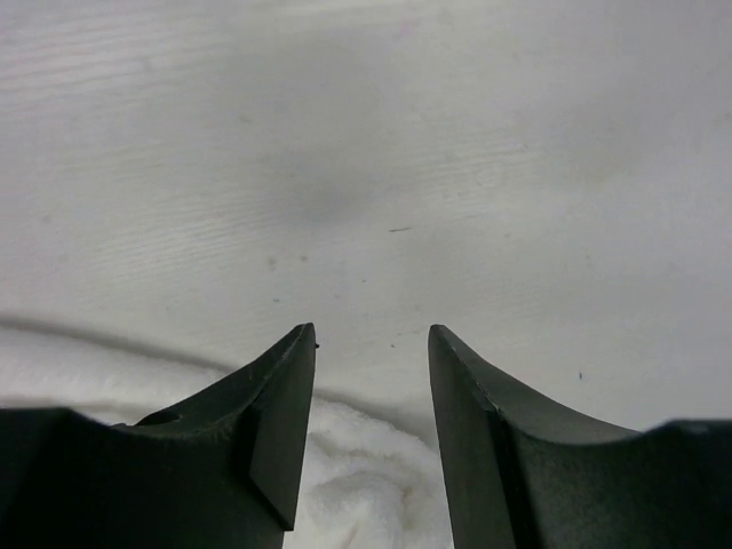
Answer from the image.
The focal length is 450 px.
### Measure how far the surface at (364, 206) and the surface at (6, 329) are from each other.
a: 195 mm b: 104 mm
a

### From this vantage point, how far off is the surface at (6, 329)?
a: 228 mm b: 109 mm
a

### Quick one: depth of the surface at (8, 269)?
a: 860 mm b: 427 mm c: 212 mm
c

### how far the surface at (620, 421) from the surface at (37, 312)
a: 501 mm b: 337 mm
b

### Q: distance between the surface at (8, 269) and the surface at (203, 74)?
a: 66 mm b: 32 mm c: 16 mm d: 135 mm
d

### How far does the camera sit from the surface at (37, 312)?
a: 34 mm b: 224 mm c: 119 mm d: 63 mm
b

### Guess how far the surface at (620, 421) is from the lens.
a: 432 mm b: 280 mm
b

